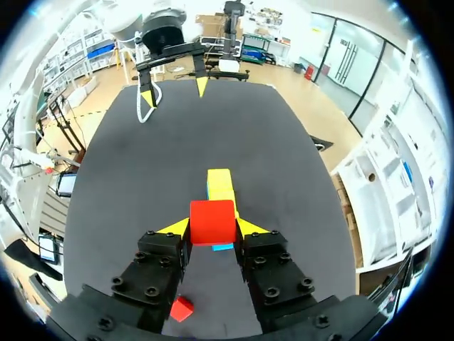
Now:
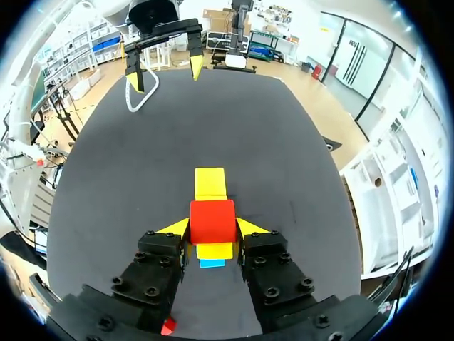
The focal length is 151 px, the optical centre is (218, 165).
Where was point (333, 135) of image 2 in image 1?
[326, 134]
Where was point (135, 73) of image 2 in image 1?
[148, 91]
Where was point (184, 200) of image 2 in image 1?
[196, 198]
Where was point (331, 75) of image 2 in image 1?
[324, 74]
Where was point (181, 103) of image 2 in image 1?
[185, 113]
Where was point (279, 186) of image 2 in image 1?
[274, 183]
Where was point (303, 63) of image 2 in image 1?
[295, 64]
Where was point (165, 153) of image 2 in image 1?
[176, 159]
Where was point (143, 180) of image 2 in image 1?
[158, 183]
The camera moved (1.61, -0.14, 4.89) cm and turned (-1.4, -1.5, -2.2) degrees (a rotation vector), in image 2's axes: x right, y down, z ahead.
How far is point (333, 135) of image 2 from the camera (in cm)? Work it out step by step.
Same point in image 1: (326, 134)
Lens distortion: too large to triangulate
Depth by eye ~ 166.4 cm
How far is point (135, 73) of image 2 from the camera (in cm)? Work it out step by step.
Same point in image 1: (148, 91)
Lens distortion: too large to triangulate
Depth by eye ~ 17.7 cm
